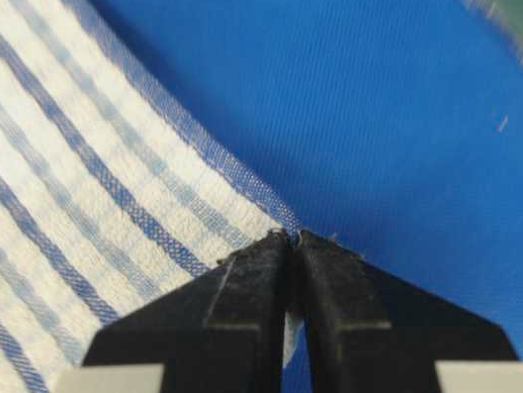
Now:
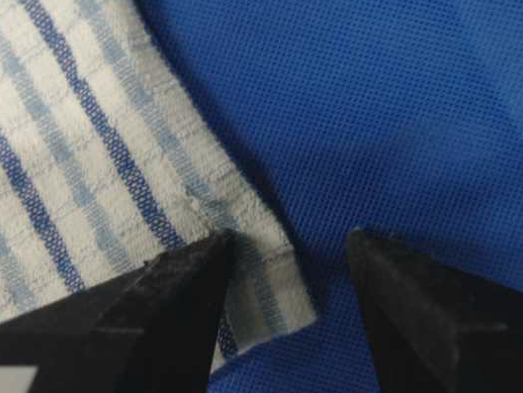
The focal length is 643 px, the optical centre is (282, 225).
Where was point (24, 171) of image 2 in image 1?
out of view
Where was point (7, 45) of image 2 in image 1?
out of view
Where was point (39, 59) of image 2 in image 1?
out of view
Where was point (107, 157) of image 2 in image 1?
out of view
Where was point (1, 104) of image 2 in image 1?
out of view
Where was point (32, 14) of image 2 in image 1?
out of view
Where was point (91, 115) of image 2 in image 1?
out of view
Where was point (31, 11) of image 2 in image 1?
out of view
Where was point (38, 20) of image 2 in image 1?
out of view
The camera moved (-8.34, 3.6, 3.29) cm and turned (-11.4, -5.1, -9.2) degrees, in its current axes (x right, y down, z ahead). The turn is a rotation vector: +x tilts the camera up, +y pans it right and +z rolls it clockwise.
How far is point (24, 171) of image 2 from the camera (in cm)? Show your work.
In image 1: out of view, so can't triangulate
Estimated depth ≈ 17.4 cm
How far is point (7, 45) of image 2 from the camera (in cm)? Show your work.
In image 1: out of view, so can't triangulate
Estimated depth ≈ 17.4 cm
